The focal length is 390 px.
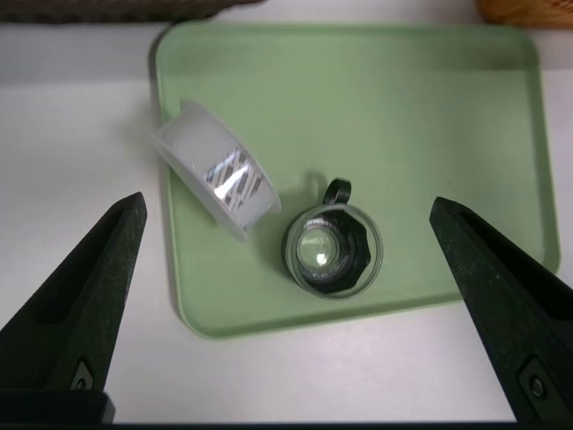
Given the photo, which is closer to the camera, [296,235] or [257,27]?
[296,235]

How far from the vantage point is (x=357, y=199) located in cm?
36.6

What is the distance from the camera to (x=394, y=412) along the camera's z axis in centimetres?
36.6

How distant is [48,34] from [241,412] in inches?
14.04

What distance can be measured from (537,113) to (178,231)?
1.284 feet

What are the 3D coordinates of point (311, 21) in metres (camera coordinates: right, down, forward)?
(0.023, -0.181, 0.363)

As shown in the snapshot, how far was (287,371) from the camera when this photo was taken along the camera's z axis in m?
0.34

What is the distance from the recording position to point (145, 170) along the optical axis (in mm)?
316

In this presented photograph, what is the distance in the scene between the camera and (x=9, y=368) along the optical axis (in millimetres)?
61

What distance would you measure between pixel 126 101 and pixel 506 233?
38.8 centimetres

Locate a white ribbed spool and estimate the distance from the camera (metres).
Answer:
(218, 171), 0.233 metres

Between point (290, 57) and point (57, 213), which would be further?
point (290, 57)

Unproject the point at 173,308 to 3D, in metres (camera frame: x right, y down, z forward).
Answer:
(-0.096, 0.079, 0.317)

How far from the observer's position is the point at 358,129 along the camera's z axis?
0.37 metres

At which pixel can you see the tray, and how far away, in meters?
(412, 120), 0.386 meters

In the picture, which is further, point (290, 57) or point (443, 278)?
point (443, 278)

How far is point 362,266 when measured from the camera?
1.076ft

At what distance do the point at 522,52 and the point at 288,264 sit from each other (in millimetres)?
346

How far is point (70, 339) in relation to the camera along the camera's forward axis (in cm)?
6.8

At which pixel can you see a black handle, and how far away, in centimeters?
(338, 192), 32.7 centimeters
